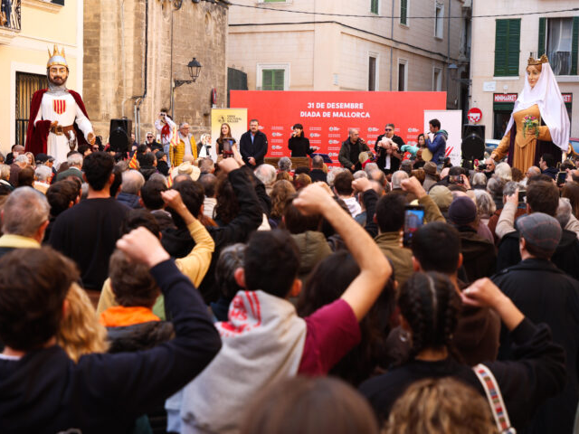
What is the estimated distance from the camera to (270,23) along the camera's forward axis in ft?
110

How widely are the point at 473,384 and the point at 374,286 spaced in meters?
0.50

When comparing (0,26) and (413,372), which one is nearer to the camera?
(413,372)

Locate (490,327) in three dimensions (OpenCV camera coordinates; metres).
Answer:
(0.82, 0.45, 3.45)

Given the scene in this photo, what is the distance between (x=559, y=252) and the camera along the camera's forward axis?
5.47 meters

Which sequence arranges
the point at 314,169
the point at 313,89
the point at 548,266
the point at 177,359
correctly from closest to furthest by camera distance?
1. the point at 177,359
2. the point at 548,266
3. the point at 314,169
4. the point at 313,89

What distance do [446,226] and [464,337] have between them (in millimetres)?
684

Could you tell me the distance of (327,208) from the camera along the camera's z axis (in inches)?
118

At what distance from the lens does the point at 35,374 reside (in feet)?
7.53

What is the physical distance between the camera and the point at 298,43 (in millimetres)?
32937

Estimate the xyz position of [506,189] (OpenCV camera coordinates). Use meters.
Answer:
(1.80, -0.23, 6.98)

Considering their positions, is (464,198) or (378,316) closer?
(378,316)

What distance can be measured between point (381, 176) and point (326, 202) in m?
5.96

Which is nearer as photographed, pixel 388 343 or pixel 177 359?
pixel 177 359

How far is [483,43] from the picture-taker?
1366 inches

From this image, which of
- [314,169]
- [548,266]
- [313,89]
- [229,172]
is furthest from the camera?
[313,89]

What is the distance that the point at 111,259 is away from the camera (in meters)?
3.53

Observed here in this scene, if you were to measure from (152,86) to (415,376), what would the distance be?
23.0 meters

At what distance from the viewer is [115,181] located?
6669 millimetres

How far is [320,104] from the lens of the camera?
23.1m

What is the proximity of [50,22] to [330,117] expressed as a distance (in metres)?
7.65

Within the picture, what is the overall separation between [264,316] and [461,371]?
0.66m

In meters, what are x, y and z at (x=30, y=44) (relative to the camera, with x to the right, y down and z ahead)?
(-5.82, -3.87, 18.93)
